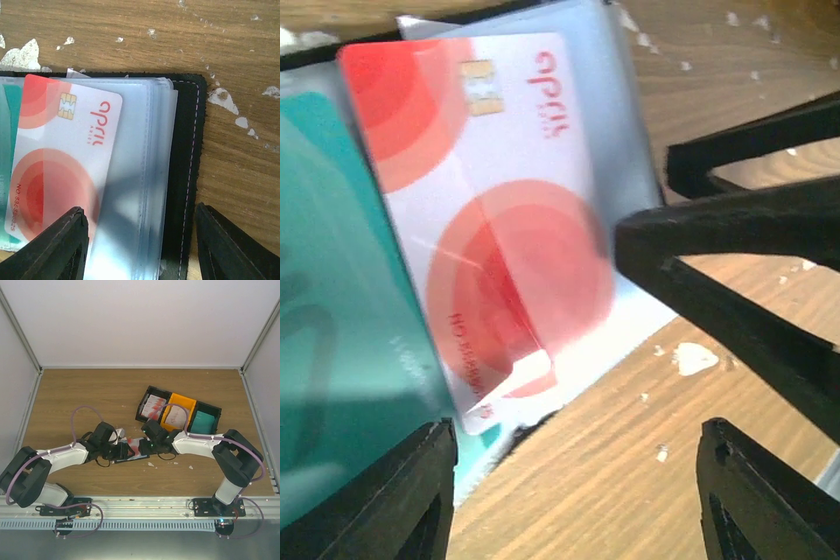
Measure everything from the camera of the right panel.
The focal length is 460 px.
### What is the fingertip distance to the teal card at (283, 339)? (in cm) A rough figure will do. Leave out the unit.
6

### how far do the fingers have to go forward to get to the red-and-white card at (491, 257)
(in cm) A rough figure will do. Leave out the unit.
3

### left or right of the jaws: the red-and-white card at (491, 257)
left

### Need the vertical delta between the gripper's pointing axis and the red-and-white card at (491, 257) in gripper coordinates. (in cm) A rough figure will do.
3 up

